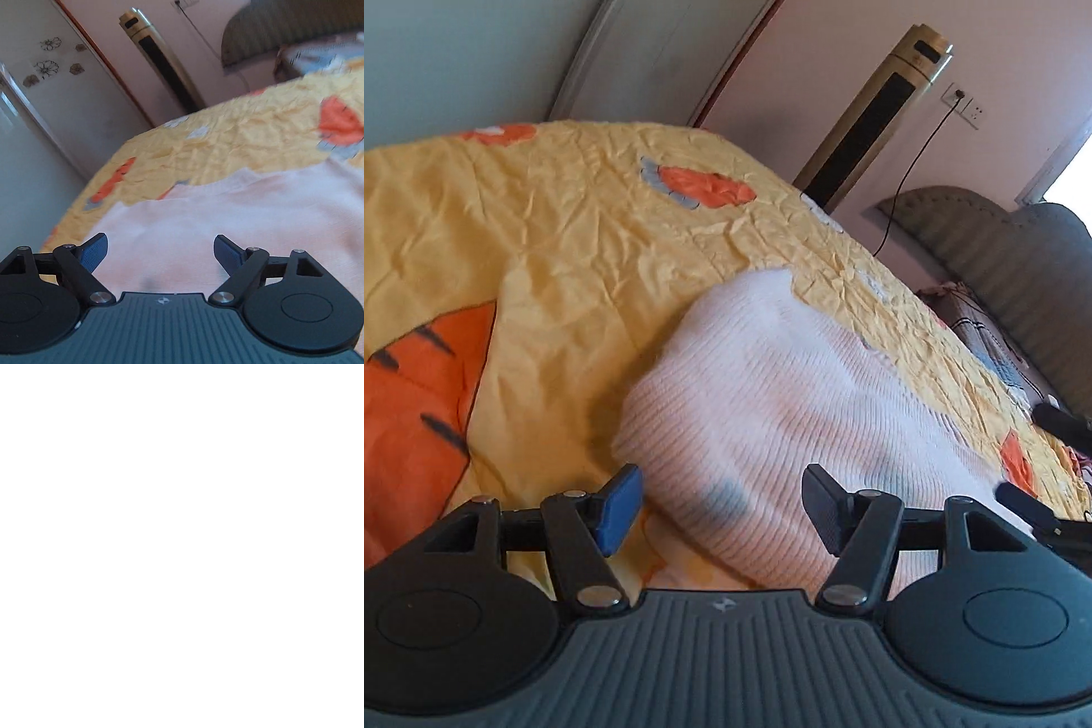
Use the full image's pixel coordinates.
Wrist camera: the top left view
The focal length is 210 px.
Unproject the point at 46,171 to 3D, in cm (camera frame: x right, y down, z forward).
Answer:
(-64.6, -5.5, 84.8)

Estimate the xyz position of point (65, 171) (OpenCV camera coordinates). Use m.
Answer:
(-0.590, -0.060, 0.941)

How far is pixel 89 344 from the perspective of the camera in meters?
0.03

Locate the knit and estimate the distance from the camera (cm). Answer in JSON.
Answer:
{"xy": [221, 218], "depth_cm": 24.9}

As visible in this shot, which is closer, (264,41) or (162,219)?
(162,219)

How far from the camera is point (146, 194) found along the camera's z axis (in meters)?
0.43

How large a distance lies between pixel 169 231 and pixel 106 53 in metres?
1.52

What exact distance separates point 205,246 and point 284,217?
0.10 meters

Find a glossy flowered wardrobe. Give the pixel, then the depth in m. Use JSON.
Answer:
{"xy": [11, 112], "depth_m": 0.709}

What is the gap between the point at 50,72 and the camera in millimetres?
899

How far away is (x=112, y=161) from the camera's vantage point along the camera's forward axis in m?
0.74

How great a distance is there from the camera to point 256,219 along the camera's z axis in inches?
8.76

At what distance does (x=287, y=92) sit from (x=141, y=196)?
44.8cm

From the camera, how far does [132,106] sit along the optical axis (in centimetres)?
147.5

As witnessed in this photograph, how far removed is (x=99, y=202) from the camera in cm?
51.1

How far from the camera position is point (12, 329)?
28 millimetres

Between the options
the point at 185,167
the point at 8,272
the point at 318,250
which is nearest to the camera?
the point at 8,272

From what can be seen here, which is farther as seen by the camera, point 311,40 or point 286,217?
point 311,40

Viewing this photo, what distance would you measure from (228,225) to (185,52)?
1275 millimetres
